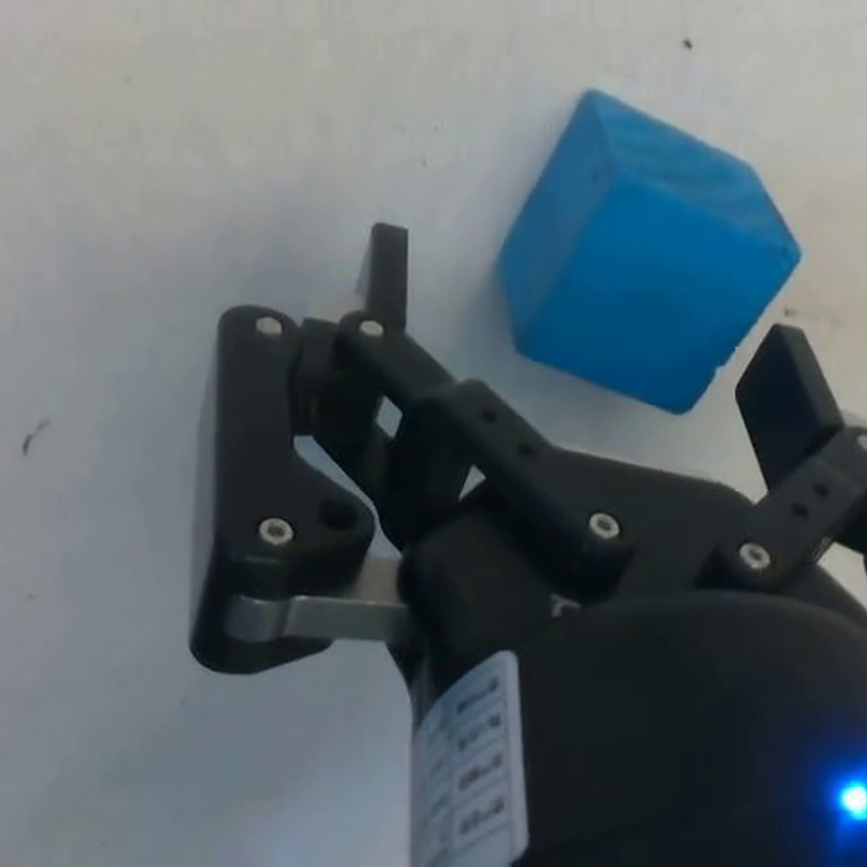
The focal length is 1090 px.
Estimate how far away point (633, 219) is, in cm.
23.7
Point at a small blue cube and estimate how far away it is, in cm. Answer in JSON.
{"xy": [649, 248], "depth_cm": 24.2}
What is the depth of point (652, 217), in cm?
23.7
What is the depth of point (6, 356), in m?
0.315
